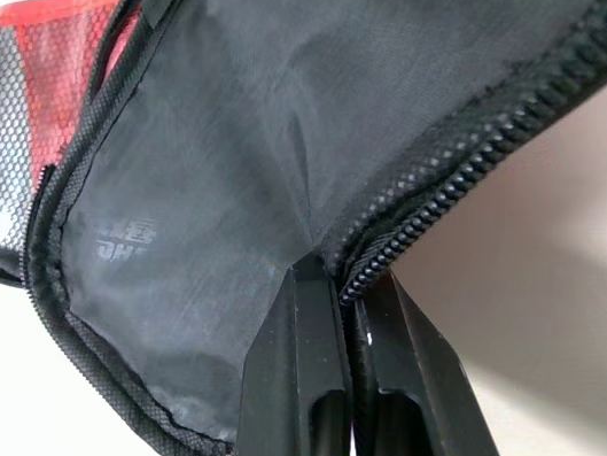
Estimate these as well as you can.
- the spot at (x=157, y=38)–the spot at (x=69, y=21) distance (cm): 5.4
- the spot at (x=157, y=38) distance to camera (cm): 13.6
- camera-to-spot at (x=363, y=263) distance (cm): 7.4
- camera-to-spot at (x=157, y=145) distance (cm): 13.7
